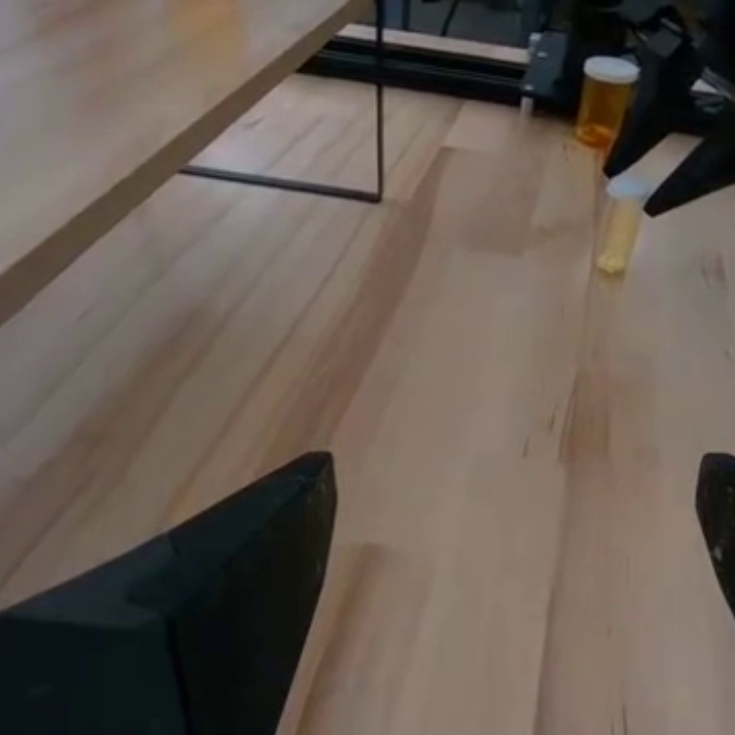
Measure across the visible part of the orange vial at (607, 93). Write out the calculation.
Physical span ≈ 8.1 cm
Opposite edges: (600, 148), (613, 57)
Span in pixels = √((613 - 600)² + (148 - 57)²) = 92 px
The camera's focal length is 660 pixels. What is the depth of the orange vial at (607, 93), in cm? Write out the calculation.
Depth = focal length · physical span / span in pixels = 660 · 8.1 / 92 = 58.1 cm
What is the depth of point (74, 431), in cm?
31.0
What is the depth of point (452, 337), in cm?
38.6
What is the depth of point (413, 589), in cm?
26.7
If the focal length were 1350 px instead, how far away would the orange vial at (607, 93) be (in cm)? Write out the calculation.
Depth = focal length · physical span / span in pixels = 1350 · 8.1 / 92 = 118.9 cm
